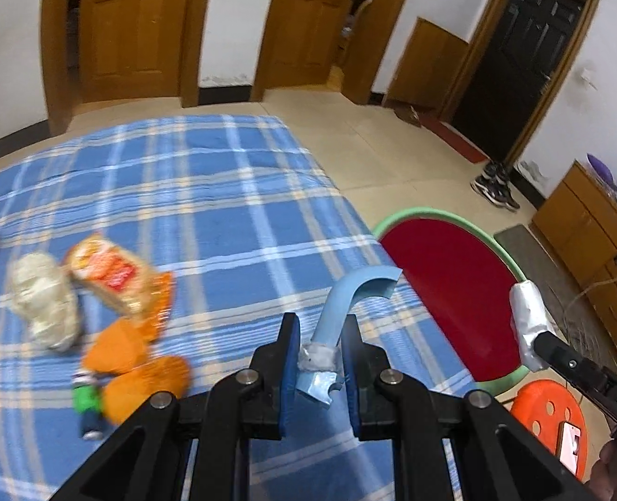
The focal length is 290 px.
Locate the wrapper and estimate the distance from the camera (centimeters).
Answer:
[529,325], 15.8 centimeters

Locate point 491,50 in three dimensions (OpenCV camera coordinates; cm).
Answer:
(169.6, -189.8, 179.4)

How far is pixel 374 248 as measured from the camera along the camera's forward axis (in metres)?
0.264

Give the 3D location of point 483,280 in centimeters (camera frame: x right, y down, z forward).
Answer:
(25.6, 4.5, 36.5)

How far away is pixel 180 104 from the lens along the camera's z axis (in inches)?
60.14

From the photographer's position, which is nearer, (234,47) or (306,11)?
(234,47)

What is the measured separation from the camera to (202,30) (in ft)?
3.849

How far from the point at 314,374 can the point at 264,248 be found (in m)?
0.147

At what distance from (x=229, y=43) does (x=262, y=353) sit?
180.0 centimetres

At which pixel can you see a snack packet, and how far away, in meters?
(110, 274), 0.165 meters

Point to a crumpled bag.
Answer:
(44,302)

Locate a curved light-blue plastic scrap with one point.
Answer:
[351, 302]

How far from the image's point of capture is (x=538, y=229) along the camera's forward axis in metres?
1.435

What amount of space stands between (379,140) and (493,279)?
61.77 inches

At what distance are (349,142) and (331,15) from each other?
124.7cm

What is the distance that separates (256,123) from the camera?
370 millimetres

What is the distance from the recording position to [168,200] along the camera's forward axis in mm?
247

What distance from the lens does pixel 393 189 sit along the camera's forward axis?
136.5 centimetres

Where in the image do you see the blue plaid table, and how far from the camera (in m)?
(210,201), 0.258 m

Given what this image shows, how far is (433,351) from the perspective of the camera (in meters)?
0.206

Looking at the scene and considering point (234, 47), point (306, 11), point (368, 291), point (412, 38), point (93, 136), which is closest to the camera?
point (368, 291)

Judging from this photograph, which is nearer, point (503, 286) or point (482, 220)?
point (503, 286)
